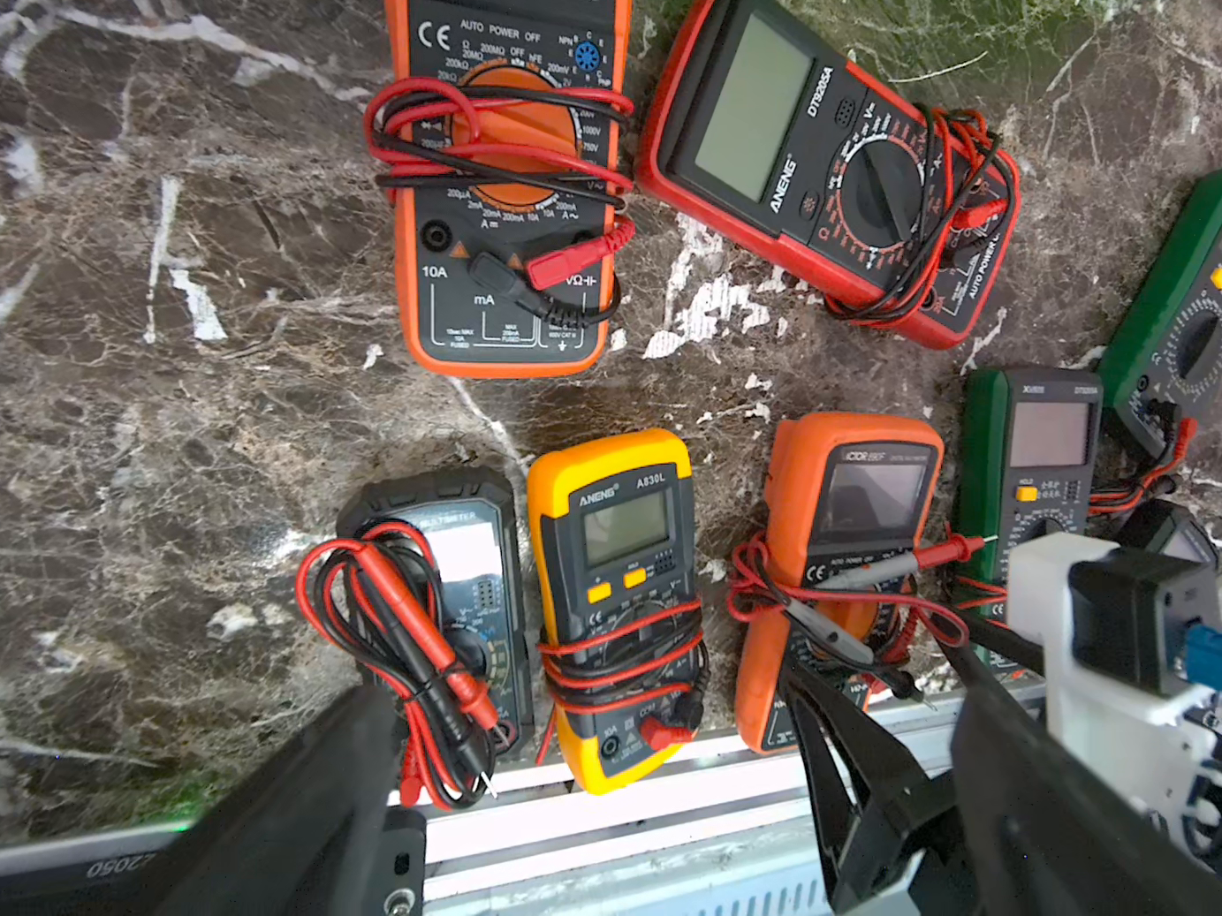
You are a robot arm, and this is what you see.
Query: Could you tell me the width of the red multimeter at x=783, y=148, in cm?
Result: 8.7 cm
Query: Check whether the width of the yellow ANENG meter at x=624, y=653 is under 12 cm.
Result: yes
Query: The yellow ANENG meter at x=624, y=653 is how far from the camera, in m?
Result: 0.247 m
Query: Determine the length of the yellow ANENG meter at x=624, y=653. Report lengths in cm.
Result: 14.2 cm
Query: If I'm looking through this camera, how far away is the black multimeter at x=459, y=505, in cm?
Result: 22.9 cm
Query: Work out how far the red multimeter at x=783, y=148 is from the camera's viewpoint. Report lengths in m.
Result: 0.248 m
